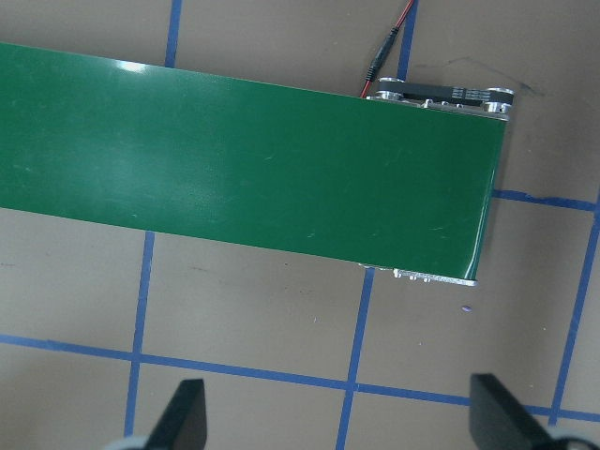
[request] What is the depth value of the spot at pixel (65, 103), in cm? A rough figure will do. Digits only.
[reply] 39
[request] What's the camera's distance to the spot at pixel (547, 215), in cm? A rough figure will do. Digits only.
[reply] 47
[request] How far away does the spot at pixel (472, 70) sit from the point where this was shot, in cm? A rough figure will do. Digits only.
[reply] 45
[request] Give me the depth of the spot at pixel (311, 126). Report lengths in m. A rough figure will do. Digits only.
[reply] 0.39
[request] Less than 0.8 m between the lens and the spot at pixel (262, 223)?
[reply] yes
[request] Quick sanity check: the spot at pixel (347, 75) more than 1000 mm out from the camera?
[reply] no
